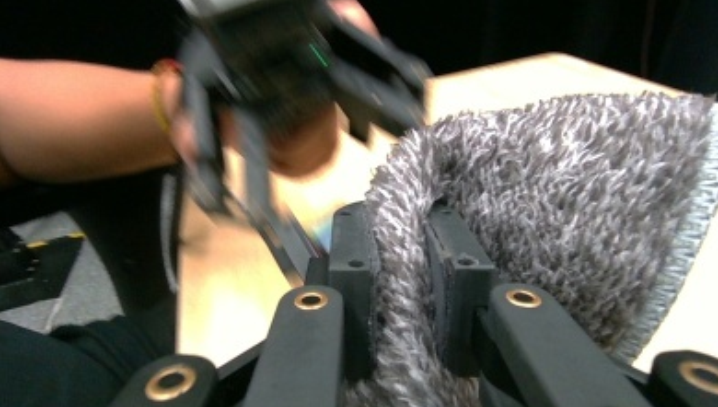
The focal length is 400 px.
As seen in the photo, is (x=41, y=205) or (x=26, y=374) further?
(x=41, y=205)

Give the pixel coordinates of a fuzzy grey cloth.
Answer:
(558, 225)

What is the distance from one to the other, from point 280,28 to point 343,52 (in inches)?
1.93

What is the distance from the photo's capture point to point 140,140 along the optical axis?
0.304 metres

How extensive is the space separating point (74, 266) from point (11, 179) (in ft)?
3.530

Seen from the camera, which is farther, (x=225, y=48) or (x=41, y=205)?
(x=41, y=205)

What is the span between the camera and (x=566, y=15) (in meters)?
1.304

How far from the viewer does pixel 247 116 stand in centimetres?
17.1

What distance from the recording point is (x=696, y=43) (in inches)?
46.15

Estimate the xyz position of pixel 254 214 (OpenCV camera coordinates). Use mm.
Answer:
(-41, 4, 159)

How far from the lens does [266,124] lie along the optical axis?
0.175 metres

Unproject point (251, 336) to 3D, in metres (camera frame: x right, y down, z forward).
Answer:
(-0.069, 0.085, 0.255)

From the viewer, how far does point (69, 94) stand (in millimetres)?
291

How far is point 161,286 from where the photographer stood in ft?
1.590

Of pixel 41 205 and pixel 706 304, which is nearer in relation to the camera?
pixel 706 304

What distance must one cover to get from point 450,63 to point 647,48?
64.5cm

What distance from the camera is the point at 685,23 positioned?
3.876 ft

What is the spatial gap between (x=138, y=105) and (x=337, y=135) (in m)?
0.162
